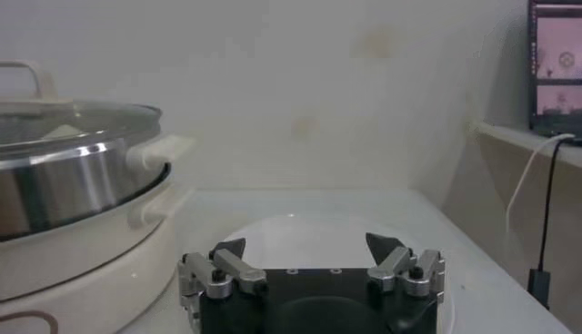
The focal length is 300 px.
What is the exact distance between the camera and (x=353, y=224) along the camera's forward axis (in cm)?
54.0

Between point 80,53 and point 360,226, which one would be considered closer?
point 360,226

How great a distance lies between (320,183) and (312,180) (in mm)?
21

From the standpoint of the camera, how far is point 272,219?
0.530 m

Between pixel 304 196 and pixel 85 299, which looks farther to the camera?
pixel 304 196

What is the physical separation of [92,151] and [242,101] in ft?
1.314

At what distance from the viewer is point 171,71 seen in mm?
608

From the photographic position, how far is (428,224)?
1.821 feet

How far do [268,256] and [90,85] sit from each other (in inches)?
20.14

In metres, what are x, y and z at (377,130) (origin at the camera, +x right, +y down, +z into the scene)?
(0.190, -0.095, 0.673)

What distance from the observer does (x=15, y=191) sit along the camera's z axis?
228 millimetres

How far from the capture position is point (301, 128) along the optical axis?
2.170 feet

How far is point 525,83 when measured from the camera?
0.664 meters

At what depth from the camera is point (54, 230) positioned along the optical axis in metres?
0.248

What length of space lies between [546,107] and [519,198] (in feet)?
0.826

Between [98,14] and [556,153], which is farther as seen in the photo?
[98,14]

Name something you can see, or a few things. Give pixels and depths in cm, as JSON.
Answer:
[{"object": "empty white plate", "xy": [300, 227], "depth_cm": 52.5}, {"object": "screen", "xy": [555, 55], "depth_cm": 59.6}, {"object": "steamer", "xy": [64, 173], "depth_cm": 24.9}]

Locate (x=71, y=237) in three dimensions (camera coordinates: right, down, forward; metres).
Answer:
(-0.196, 0.057, 0.262)
